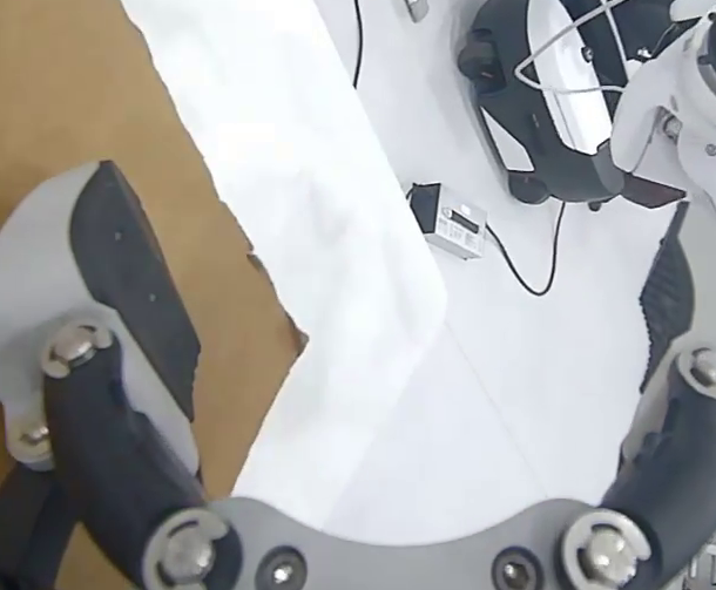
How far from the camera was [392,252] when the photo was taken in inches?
16.81

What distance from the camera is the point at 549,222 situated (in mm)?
2031

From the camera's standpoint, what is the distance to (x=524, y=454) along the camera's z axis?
1.943m

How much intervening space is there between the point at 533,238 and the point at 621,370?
1.044 m

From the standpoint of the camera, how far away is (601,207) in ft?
8.015

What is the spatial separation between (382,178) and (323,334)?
0.124 metres

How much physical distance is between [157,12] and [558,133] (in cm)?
142.9

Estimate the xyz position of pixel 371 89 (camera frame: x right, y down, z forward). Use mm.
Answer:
(32, -491, 1293)

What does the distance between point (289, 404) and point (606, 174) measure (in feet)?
5.117

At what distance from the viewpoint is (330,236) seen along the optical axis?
38.1 centimetres

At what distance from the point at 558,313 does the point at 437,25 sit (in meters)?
1.176

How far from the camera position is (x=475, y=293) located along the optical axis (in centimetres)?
170.1

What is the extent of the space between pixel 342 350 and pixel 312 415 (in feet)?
0.148

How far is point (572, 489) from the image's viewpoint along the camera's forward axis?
7.248 feet

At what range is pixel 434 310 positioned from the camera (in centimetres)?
46.5

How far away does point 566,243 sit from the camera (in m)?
2.163

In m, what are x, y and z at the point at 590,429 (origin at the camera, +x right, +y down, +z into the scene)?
(0.941, 0.543, 2.335)

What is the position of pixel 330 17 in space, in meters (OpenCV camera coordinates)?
(-0.063, -0.602, 1.142)
